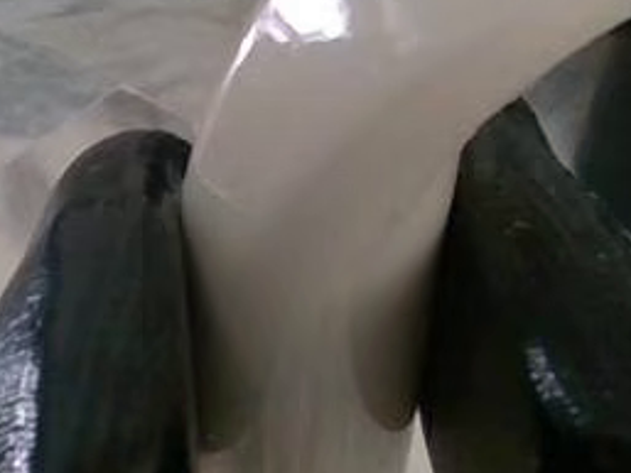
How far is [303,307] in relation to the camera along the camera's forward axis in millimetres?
72

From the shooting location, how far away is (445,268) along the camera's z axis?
0.248 ft

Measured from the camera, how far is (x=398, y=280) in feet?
0.24

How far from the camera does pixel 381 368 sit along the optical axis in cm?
7.9

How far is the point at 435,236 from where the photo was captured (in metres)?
0.07

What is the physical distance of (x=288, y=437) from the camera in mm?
83

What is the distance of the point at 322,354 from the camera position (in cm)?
7.6
